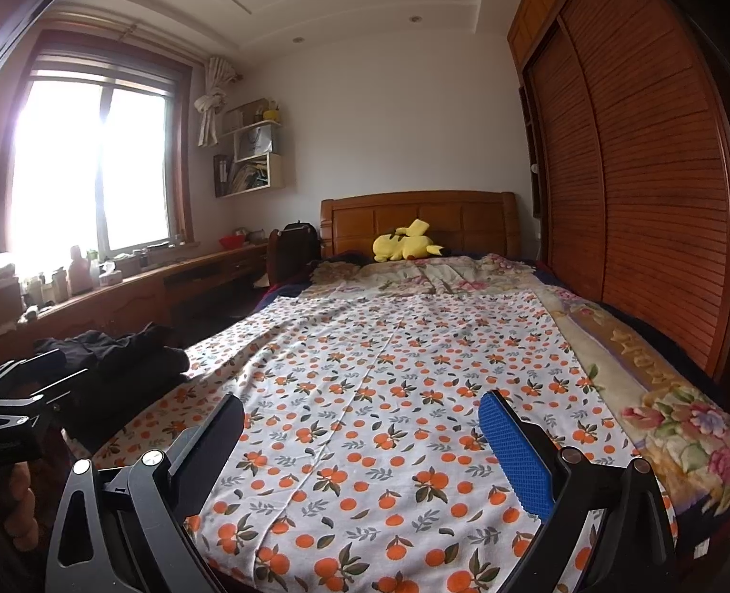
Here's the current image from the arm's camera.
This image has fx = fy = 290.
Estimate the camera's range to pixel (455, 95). 1867 mm
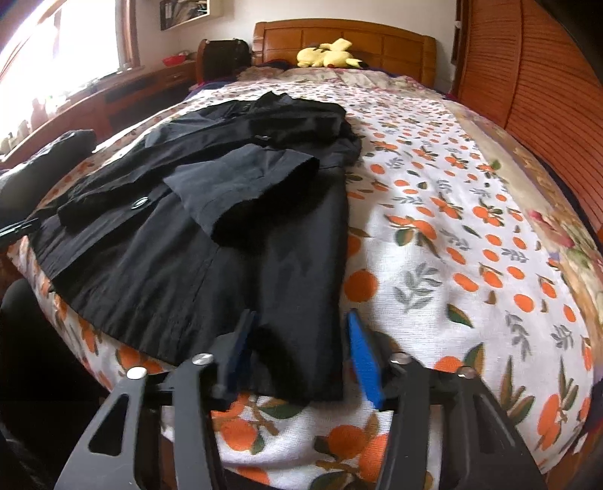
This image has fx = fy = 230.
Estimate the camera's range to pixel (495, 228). 202 mm
